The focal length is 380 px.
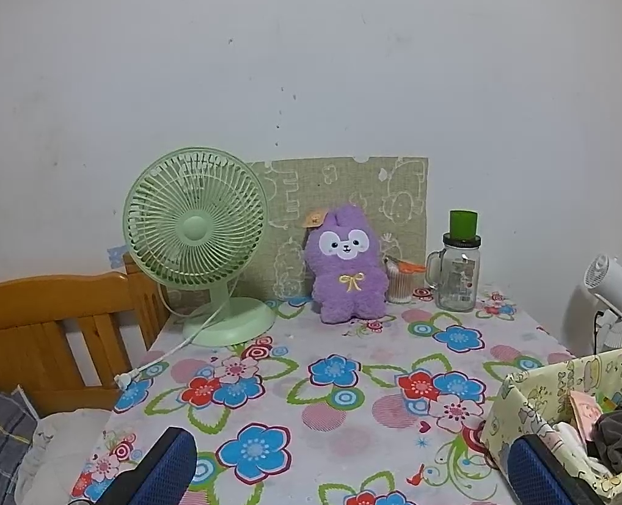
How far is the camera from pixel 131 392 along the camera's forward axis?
47.9 centimetres

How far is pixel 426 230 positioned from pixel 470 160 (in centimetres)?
18.3

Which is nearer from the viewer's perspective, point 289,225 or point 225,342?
point 225,342

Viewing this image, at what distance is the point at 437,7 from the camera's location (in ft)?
2.098

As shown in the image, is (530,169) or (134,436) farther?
(530,169)

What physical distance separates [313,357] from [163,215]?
0.303 m

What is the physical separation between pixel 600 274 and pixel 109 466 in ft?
3.189

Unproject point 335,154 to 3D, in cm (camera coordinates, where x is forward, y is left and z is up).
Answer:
(72.1, -4.5, 19.4)

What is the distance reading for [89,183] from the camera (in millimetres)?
693

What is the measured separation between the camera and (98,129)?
2.185 feet

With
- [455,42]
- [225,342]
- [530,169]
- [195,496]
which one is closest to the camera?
[195,496]

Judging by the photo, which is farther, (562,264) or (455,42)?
(562,264)

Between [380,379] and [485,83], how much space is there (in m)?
0.642

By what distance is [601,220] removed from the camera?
0.777m

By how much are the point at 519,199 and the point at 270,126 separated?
559 millimetres

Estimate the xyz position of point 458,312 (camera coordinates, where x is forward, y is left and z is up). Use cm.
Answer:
(65.9, -27.5, -10.7)

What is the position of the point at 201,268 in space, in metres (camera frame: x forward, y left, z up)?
(0.534, 0.159, -0.020)

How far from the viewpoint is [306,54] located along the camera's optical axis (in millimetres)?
664

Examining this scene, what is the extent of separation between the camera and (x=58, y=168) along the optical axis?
26.60 inches

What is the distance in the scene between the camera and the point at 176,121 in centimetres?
68.1

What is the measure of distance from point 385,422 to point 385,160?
20.13 inches

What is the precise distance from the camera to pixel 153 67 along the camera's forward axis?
0.645m

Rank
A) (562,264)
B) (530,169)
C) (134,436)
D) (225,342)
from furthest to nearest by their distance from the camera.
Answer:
(562,264)
(530,169)
(225,342)
(134,436)
